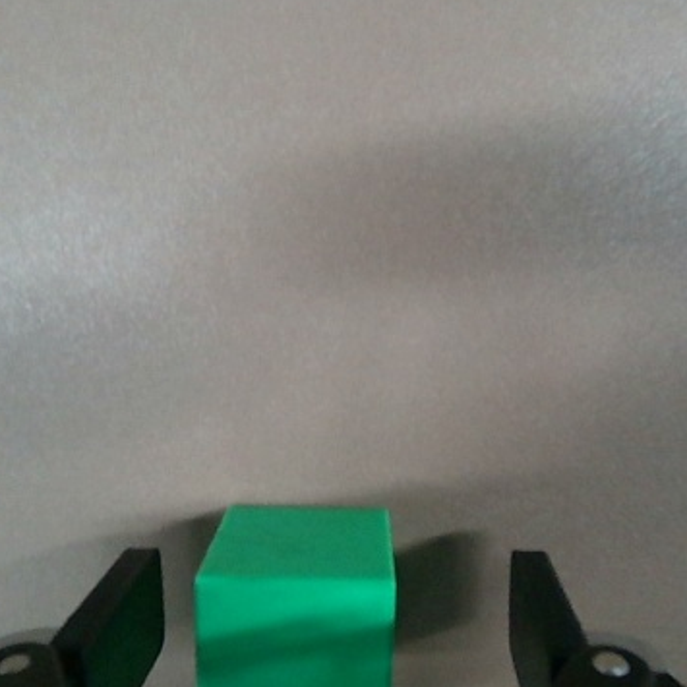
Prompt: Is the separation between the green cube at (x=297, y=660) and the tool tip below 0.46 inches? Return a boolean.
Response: false

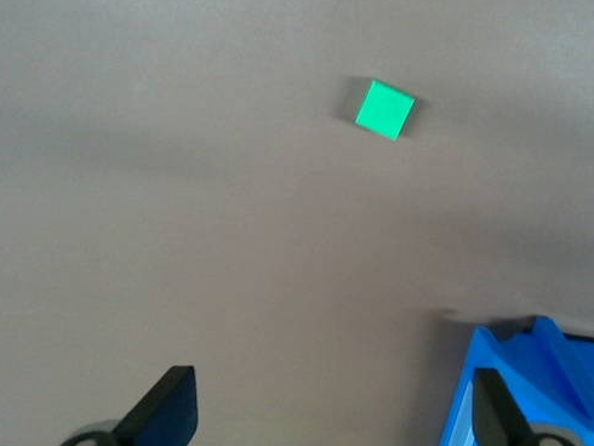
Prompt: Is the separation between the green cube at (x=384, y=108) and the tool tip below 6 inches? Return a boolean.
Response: false

